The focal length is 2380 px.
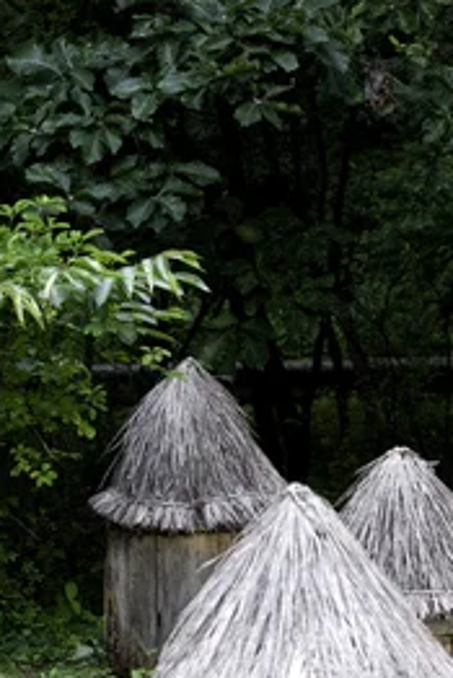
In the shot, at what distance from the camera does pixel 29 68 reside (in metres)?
12.9

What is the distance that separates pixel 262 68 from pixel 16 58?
137 cm

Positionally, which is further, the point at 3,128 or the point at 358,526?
the point at 3,128

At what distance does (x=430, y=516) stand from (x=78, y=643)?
3.87 m

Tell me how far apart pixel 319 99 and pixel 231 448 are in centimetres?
287

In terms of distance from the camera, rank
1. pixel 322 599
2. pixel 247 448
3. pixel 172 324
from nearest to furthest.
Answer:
pixel 322 599
pixel 247 448
pixel 172 324

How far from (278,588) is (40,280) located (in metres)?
3.79

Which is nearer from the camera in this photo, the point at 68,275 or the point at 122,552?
the point at 68,275

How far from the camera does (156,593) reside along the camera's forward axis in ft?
40.5

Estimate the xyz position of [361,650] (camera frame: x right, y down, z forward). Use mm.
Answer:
(373, 862, 6573)

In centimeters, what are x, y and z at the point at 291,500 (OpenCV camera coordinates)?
(19, 47, 688)

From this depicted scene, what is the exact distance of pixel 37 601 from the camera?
14.3m

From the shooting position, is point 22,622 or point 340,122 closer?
point 22,622

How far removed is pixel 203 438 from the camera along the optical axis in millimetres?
12298

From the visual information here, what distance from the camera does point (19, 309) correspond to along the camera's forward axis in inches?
387

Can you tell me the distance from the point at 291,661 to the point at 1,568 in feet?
25.3

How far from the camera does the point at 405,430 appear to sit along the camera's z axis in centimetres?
1712

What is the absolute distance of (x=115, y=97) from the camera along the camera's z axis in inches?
507

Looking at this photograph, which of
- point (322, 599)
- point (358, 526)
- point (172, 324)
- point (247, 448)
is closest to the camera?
point (322, 599)

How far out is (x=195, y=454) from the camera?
40.4 ft

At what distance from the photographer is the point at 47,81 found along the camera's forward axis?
1296 cm

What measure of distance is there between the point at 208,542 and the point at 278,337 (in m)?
1.73

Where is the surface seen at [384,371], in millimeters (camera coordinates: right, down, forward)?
(1144, 236, 17326)
